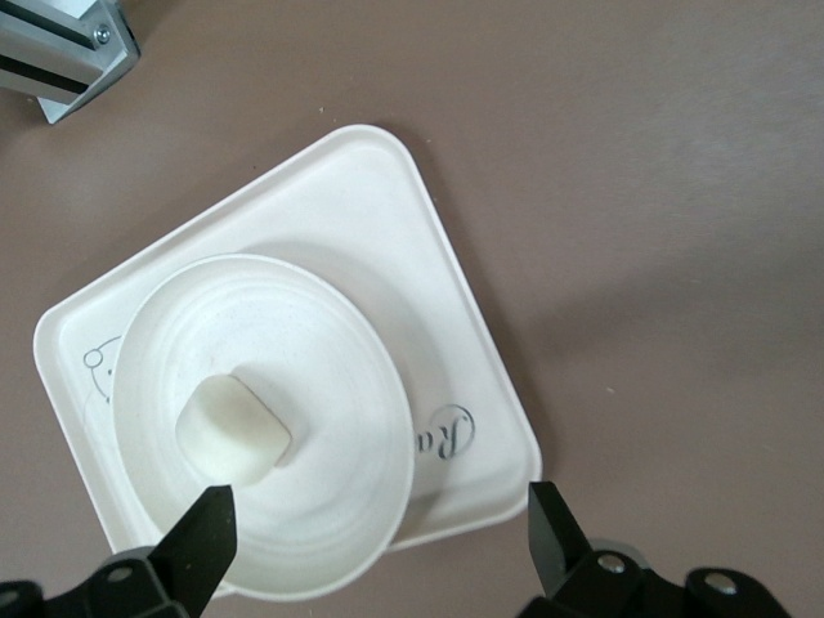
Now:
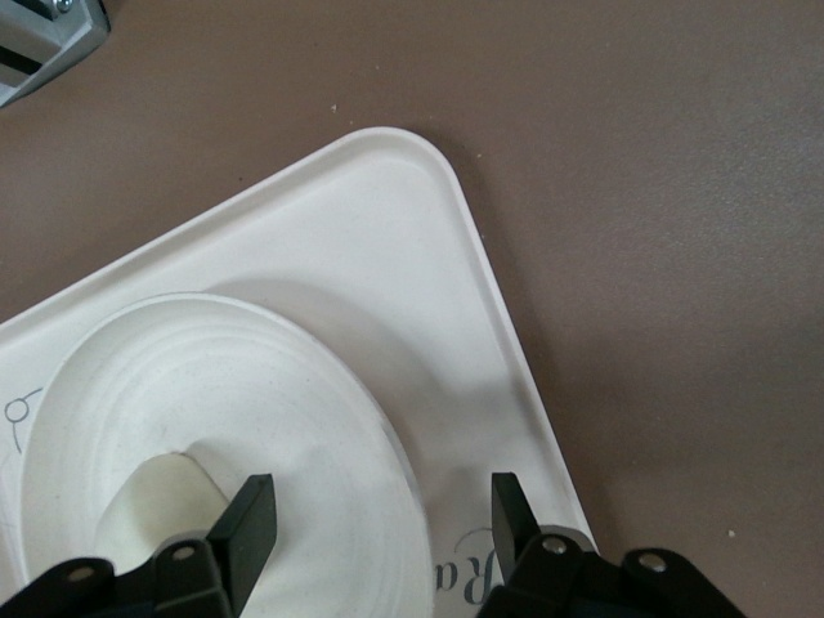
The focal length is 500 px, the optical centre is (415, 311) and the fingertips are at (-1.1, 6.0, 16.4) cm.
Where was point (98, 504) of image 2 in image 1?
[167, 419]
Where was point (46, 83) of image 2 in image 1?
[92, 99]
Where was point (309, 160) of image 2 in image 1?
[306, 151]
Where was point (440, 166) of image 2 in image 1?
[401, 151]
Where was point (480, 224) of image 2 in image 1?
[432, 191]
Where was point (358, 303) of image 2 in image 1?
[351, 254]
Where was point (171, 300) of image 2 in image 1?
[213, 261]
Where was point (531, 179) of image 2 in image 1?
[466, 156]
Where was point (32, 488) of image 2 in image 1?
[119, 410]
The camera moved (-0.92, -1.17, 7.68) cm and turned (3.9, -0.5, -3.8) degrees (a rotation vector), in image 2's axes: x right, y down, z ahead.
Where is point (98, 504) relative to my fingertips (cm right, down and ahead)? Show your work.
In image 1: (167, 419)
Lens distortion: small
Without the rotation = (167, 419) rotated by (-3.9, 0.5, 3.8) degrees = (161, 438)
Shift in y = 438 − 504 = -66 px
Pixels from centre = 438 − 311 = 127 px
Depth = (focal length × move down − pixels from centre × move ahead) / shift = (500 × (-1.17) − 127 × 7.68) / (-66) = (-585 − 975.36) / (-66) = -1560.36 / (-66) = 23.6 cm
Right of the camera ≈ -15.2 cm
Down from the camera ≈ 9.2 cm
From the fingertips = (right, down, depth) − fingertips = (-15.2, 9.2, 23.6) − (-1.1, 6.0, 16.4) = (-14.1, 3.2, 7.2) cm
If I closed now, would that point be between the fingertips? no
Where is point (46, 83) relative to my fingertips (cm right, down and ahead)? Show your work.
In image 1: (92, 99)
Lens distortion: small
Without the rotation = (92, 99) rotated by (-3.9, 0.5, 3.8) degrees = (120, 119)
Shift in x = 120 − 46 = 74 px
Pixels from centre = 120 − 415 = -295 px
Depth = (focal length × move right − pixels from centre × move ahead) / shift = (500 × (-0.92) − (-295) × 7.68) / 74 = (-460 − (-2265.6)) / 74 = 1805.6 / 74 = 24.4 cm
Right of the camera ≈ -18.2 cm
Down from the camera ≈ -11.3 cm
From the fingertips = (right, down, depth) − fingertips = (-18.2, -11.3, 24.4) − (-1.1, 6.0, 16.4) = (-17.1, -17.3, 8.0) cm
If I closed now, would that point be between the fingertips? no
